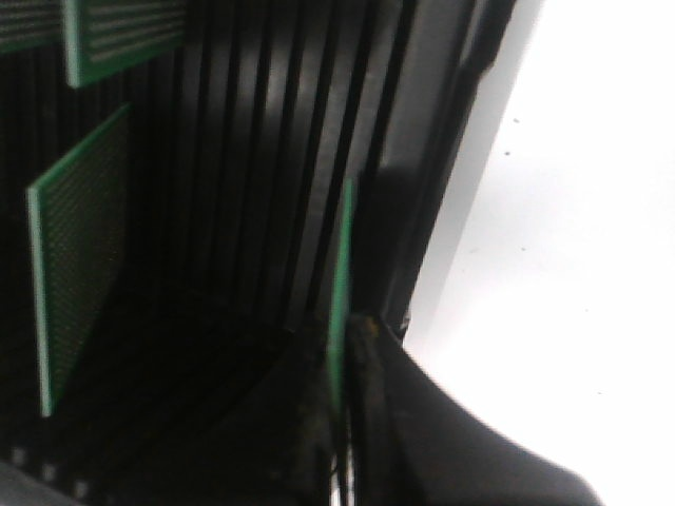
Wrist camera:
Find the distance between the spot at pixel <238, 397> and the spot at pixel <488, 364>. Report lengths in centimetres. around 8.6 centimetres
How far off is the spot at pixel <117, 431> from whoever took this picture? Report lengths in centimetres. around 13.5 centimetres
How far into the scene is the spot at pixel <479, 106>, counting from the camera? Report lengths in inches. around 6.3 inches
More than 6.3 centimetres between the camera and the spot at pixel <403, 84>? yes
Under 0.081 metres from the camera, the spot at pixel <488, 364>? no
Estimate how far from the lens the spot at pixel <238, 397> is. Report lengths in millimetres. around 158 millimetres
